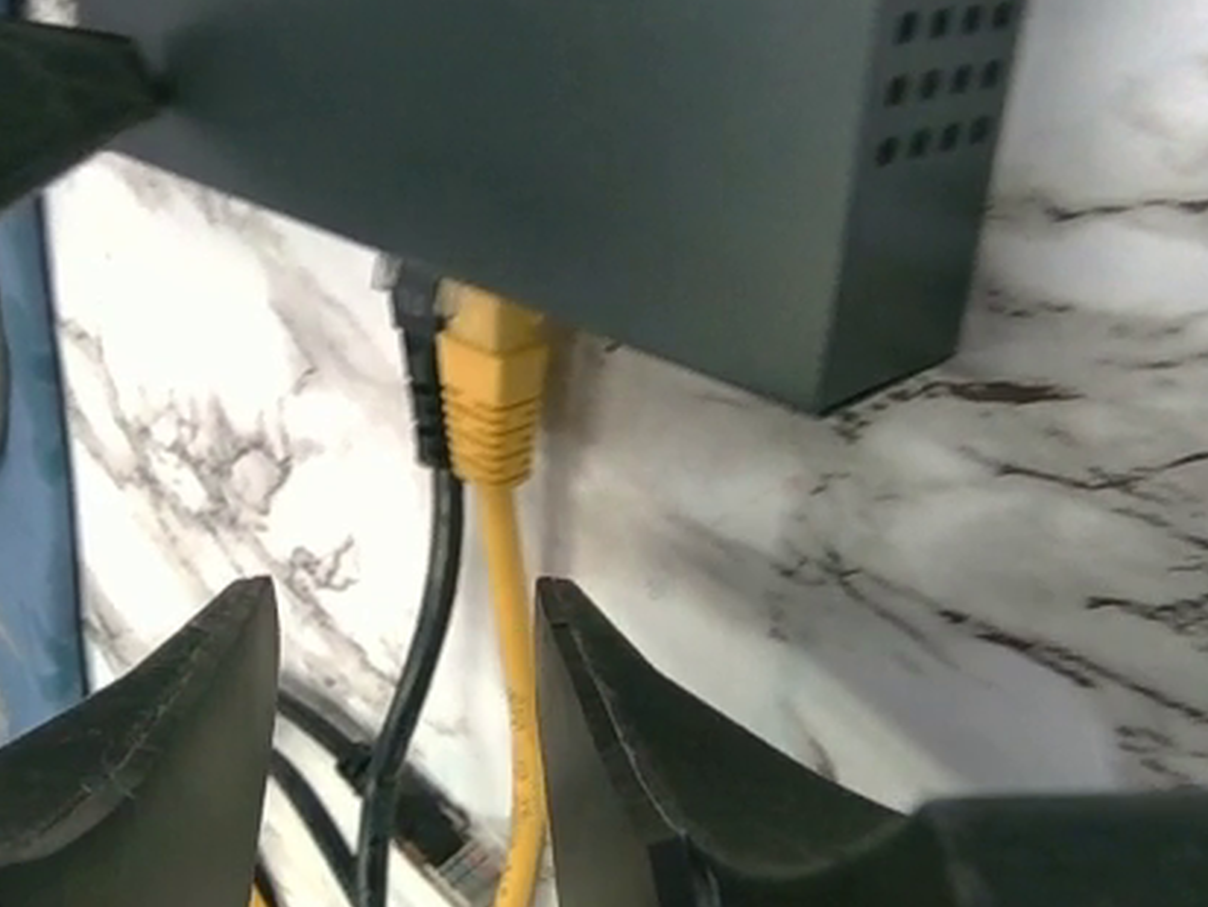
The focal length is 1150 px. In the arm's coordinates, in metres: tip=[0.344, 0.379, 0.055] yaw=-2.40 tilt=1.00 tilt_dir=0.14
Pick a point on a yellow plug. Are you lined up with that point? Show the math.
Yellow plug: pixel (495, 381)
Where the gripper would land, going straight down: (600, 527)
Error right in the image ≈ -0.004 m
Error up in the image ≈ 0.025 m
Image right, in the arm's axes = (cos(yaw), sin(yaw)) = (cos(-2.40), sin(-2.40)) = (-0.737, -0.675)
Image up, in the arm's axes = (-sin(yaw), cos(yaw)) = (0.675, -0.737)
Move = error right · image right + error up · image up = -0.004 · (-0.737, -0.675) + 0.025 · (0.675, -0.737) = (0.020, -0.016) m
Target = tip + move = (0.344, 0.379) + (0.020, -0.016) = (0.364, 0.363) m
Distance to move = √(0.020² + (-0.016)²) = 0.026 m
Lined up (within 0.02 m)? 0.026 ≥ 0.02, so no
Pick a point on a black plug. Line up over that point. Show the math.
Black plug: pixel (419, 329)
Where the gripper would land, going straight down: (600, 527)
Error right in the image ≈ -0.020 m
Error up in the image ≈ 0.029 m
Image right, in the arm's axes = (cos(yaw), sin(yaw)) = (cos(-2.40), sin(-2.40)) = (-0.737, -0.675)
Image up, in the arm's axes = (-sin(yaw), cos(yaw)) = (0.675, -0.737)
Move = error right · image right + error up · image up = -0.020 · (-0.737, -0.675) + 0.029 · (0.675, -0.737) = (0.034, -0.008) m
Target = tip + move = (0.344, 0.379) + (0.034, -0.008) = (0.378, 0.371) m
Distance to move = √(0.034² + (-0.008)²) = 0.035 m
Lined up before moving (within 0.02 m)? 0.035 ≥ 0.02, so no
